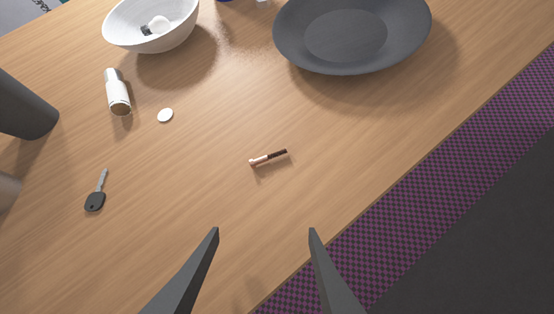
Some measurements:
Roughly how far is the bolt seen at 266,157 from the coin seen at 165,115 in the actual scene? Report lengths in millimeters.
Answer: 138
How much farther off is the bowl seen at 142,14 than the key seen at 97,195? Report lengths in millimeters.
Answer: 111
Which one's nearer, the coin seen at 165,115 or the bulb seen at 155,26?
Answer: coin
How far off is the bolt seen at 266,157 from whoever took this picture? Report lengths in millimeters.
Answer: 193
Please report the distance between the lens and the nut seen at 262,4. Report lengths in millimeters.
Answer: 302
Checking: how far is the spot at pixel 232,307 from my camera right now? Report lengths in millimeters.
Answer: 153
